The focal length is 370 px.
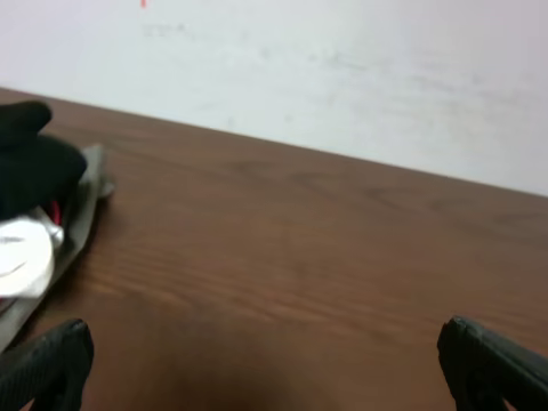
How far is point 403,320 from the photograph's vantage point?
0.356 meters

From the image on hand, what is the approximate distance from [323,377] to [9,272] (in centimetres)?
23.4

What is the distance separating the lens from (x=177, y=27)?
1.720ft

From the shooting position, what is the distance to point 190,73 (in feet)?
1.839

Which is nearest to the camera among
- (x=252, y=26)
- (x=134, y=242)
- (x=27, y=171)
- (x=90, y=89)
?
(x=27, y=171)

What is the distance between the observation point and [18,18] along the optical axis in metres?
0.531

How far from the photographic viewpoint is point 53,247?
0.243 m

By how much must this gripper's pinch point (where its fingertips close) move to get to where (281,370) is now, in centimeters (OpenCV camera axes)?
(0.8, 9.6, 19.5)

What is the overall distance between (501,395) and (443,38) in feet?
1.784

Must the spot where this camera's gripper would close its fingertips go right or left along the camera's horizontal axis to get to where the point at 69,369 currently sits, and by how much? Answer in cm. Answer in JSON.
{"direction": "left", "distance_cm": 4.4}

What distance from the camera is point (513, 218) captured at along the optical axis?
1.822 ft

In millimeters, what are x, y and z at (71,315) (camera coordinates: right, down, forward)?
(-162, 88, 292)

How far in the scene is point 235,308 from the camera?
0.329 metres

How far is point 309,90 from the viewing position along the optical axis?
0.563m

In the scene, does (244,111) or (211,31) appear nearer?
(211,31)

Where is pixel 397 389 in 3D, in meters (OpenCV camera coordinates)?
(0.099, 0.148, 0.297)

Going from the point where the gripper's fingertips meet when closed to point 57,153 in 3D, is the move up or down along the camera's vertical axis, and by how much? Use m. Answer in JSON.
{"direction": "up", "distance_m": 0.071}

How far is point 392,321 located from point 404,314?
0.061ft

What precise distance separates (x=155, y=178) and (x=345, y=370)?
313 millimetres

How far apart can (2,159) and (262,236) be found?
25.2 centimetres

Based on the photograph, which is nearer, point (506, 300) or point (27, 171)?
point (27, 171)

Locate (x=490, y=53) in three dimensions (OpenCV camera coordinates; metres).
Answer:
(0.300, -0.212, 0.516)

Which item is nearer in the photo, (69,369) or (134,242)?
(69,369)

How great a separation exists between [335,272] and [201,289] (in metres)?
0.141

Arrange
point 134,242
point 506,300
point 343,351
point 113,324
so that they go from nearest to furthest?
point 113,324 → point 343,351 → point 134,242 → point 506,300

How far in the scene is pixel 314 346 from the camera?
313 millimetres

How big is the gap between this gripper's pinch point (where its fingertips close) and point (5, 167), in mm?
218
